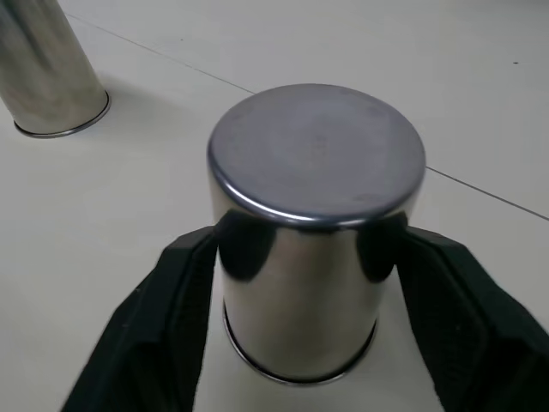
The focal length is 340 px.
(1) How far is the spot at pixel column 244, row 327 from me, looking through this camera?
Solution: Approximately 103 millimetres
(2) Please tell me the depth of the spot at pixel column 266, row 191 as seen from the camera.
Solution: Approximately 73 millimetres
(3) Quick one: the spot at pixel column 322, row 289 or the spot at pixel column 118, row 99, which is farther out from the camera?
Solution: The spot at pixel column 118, row 99
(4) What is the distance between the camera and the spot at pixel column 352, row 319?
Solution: Approximately 92 millimetres
